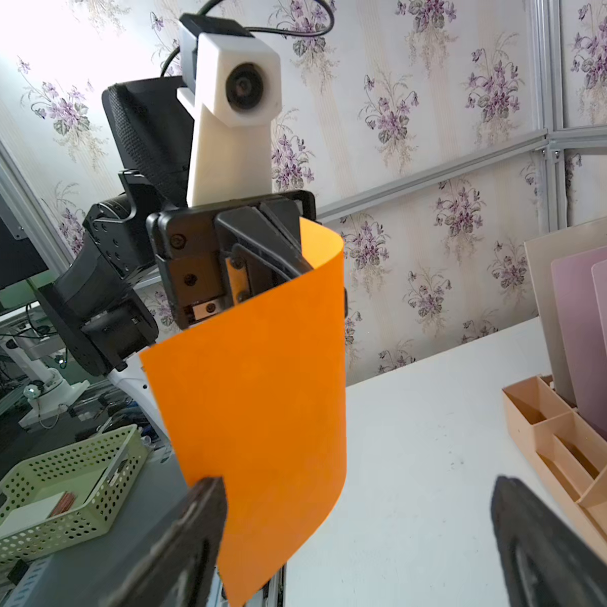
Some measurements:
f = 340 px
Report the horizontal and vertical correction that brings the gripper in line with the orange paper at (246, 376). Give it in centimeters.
Move the gripper 3.3 cm left and 2.3 cm up.

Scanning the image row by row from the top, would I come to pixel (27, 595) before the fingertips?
No.

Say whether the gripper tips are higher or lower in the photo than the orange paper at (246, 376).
The gripper tips are lower in the photo.

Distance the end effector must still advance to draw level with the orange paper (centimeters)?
2.0 cm forward.

